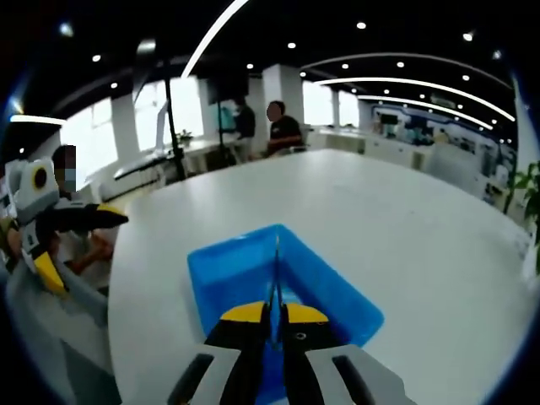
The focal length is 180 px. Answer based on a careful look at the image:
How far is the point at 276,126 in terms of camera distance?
77.99 inches

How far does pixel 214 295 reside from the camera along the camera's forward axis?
0.193 metres

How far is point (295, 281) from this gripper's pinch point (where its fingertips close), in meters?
0.086

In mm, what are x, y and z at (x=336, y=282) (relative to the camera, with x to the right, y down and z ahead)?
(57, 61, 147)

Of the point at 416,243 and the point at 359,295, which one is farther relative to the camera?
the point at 416,243

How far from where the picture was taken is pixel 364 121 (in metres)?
4.859

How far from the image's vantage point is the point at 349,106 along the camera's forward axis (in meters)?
4.771

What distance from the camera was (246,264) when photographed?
225 millimetres

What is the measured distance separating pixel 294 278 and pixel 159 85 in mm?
4447

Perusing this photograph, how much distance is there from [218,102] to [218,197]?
5.161 ft

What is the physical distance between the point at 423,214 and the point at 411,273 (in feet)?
0.751

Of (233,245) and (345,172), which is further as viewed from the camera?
(345,172)

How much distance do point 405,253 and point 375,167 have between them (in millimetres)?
576

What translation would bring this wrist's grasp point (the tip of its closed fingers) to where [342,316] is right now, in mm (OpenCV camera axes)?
(62, 35, 15)

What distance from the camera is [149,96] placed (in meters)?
2.494

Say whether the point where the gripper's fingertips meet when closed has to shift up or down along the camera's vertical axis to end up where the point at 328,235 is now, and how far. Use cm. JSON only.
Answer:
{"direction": "up", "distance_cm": 2.8}

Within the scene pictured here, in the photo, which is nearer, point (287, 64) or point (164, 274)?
point (164, 274)

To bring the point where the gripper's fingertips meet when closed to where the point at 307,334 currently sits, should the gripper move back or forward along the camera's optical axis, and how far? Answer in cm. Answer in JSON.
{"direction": "back", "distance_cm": 5.9}

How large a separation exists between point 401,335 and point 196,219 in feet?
1.325

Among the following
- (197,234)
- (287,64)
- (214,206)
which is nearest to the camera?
(197,234)

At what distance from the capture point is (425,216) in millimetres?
311

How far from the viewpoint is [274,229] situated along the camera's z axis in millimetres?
227

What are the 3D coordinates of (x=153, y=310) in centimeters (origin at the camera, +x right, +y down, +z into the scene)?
(-15.0, 12.0, 16.4)

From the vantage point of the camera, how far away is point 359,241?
0.267 meters

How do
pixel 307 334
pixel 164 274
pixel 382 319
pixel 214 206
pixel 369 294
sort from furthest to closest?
pixel 214 206
pixel 164 274
pixel 369 294
pixel 382 319
pixel 307 334

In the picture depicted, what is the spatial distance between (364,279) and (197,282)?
0.198 m

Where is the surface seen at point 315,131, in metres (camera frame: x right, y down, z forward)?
(0.801, -1.569, 2.990)
